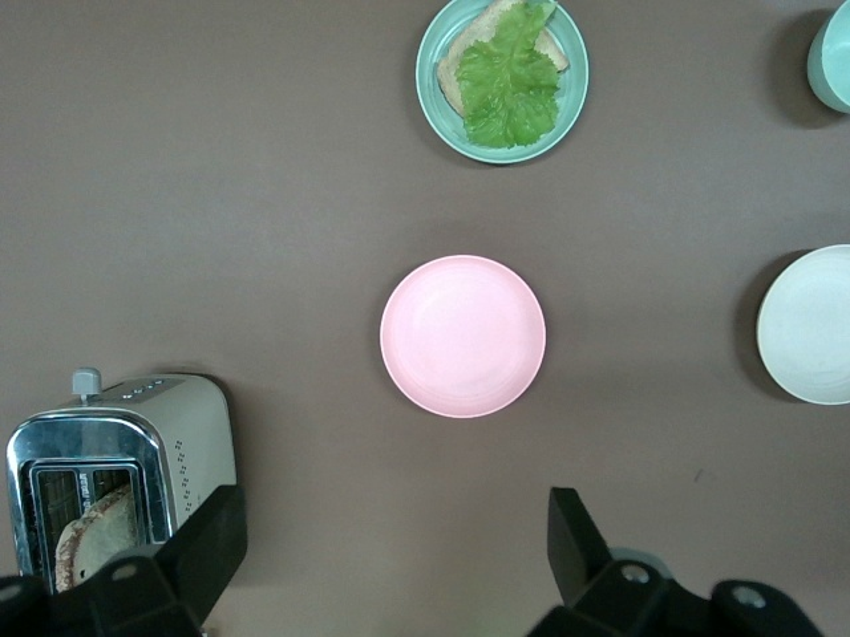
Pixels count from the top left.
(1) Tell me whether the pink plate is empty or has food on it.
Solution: The pink plate is empty.
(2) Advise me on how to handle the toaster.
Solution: Keep clear of its slots and metal parts, as they may be hot, and move it only once it is unplugged and cool.
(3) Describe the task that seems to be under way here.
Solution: Someone or something seems to be making a sandwich.
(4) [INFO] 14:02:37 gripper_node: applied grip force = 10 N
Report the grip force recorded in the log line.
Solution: 10 N
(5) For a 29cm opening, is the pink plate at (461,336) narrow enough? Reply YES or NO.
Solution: YES
